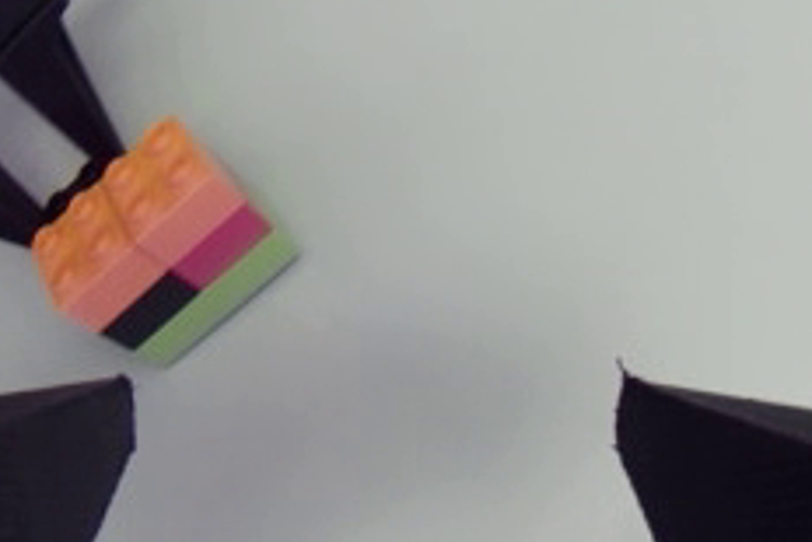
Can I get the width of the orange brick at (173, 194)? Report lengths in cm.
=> 3.1 cm
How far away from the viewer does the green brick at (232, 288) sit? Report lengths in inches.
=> 9.9 in
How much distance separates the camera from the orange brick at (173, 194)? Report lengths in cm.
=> 22.3 cm
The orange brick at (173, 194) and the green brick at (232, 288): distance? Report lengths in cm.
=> 4.4 cm
